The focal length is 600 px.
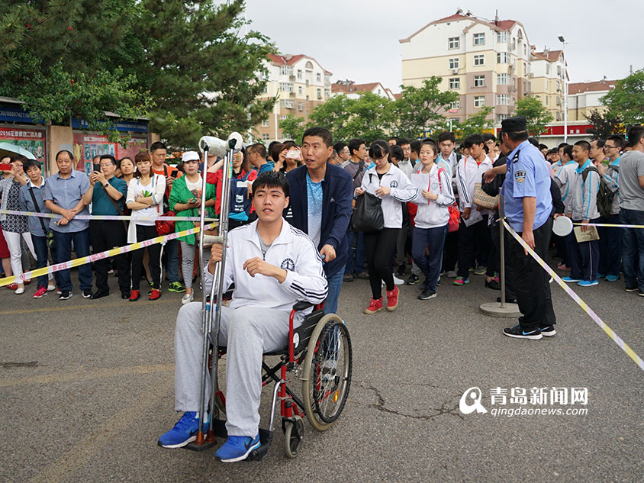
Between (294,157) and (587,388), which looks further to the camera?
(294,157)

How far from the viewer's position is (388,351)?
5.49 metres

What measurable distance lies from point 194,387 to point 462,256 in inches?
236

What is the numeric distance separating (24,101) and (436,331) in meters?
7.80

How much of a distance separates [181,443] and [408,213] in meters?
6.50

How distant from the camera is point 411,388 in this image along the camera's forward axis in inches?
179

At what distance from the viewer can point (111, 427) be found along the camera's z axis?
12.8ft

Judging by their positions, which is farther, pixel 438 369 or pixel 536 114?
pixel 536 114

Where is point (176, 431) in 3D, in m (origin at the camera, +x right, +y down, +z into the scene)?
(-0.82, 1.07, 3.36)

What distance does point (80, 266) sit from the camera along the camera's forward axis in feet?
26.3

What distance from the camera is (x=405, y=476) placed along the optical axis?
3.24 m

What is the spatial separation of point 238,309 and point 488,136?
6.95 meters

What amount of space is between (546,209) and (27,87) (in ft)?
28.1

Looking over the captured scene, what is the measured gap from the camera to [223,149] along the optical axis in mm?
3252

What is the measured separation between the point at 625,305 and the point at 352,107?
52164 millimetres

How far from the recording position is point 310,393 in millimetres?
3523

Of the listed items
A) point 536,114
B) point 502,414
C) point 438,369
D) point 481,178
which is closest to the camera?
point 502,414

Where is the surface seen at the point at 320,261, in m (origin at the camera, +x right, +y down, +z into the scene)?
(-0.01, 0.13, 3.85)

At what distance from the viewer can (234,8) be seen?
59.8 ft

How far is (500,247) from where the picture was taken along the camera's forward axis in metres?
6.97

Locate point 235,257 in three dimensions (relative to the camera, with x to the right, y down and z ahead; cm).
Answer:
(-55, 10, 375)

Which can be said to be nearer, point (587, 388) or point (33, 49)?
point (587, 388)

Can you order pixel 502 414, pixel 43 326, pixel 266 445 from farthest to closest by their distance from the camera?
pixel 43 326
pixel 502 414
pixel 266 445
